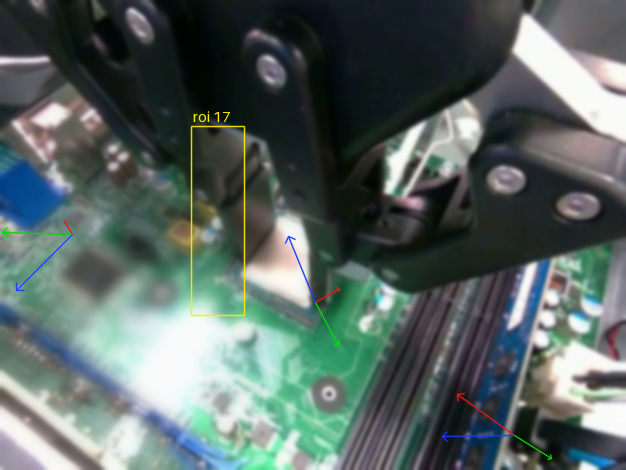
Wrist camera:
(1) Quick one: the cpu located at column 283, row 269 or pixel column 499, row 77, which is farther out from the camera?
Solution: the cpu located at column 283, row 269
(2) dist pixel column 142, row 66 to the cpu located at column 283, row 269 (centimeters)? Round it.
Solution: 9 centimetres
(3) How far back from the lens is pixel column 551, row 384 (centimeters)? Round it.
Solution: 12 centimetres
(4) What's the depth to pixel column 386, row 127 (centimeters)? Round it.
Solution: 7 centimetres
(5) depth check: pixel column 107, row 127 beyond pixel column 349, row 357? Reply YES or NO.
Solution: YES
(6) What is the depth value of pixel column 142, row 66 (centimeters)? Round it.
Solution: 8 centimetres
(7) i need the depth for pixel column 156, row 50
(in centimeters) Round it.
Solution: 7 centimetres
